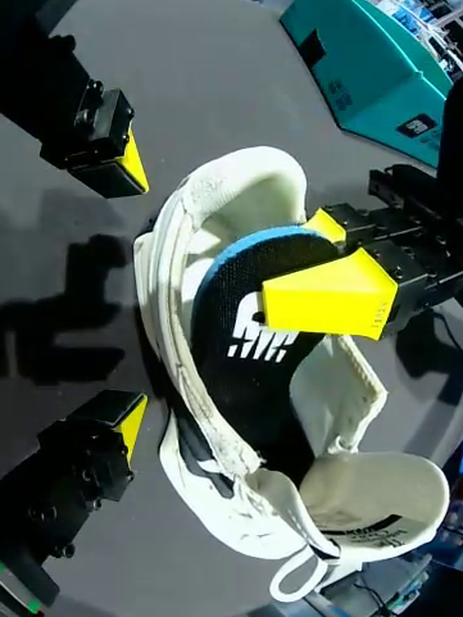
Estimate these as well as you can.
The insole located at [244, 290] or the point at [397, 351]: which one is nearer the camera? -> The insole located at [244, 290].
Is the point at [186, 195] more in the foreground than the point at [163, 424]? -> Yes
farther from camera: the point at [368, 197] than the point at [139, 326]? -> Yes
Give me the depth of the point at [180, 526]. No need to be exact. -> Maybe 17 cm.
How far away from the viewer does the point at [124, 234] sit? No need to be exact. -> 18 cm or so.
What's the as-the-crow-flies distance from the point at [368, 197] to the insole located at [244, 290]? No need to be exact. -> 29 cm
